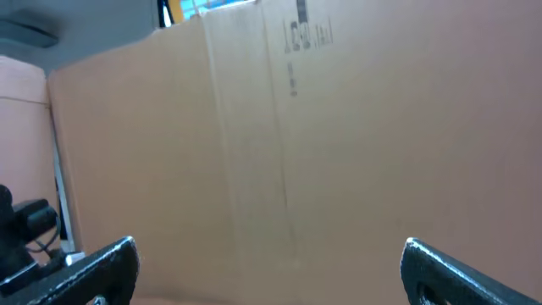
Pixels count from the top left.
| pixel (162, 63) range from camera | 0.73 m |
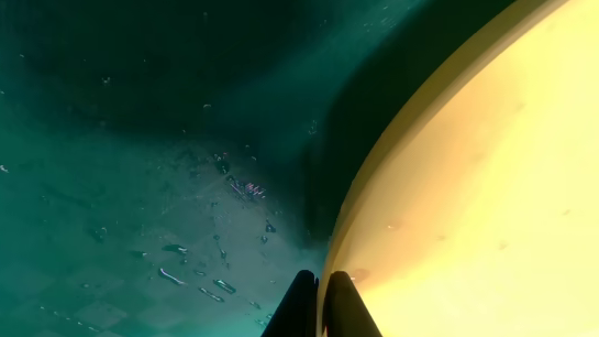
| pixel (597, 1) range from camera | 0.07 m |
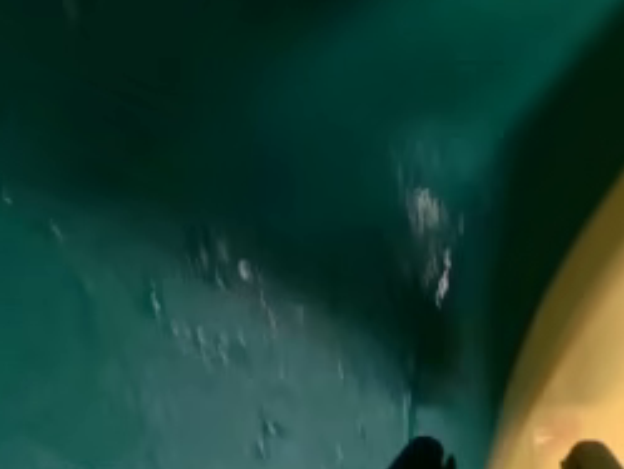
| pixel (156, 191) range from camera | 0.09 m |
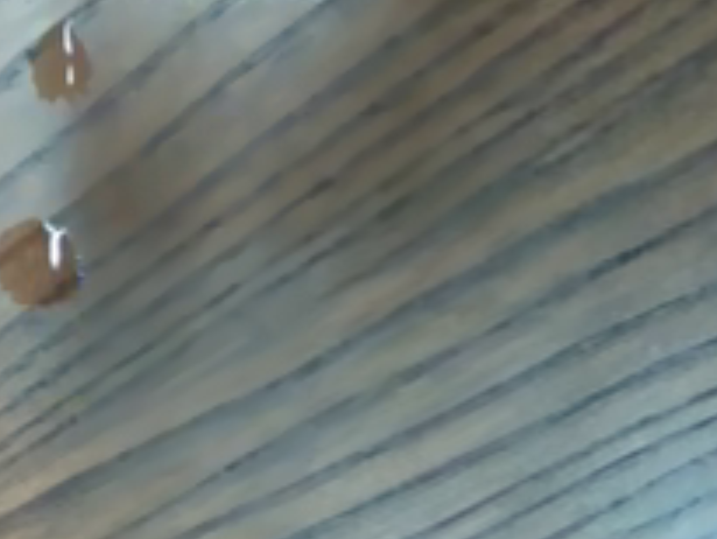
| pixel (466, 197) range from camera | 0.17 m |
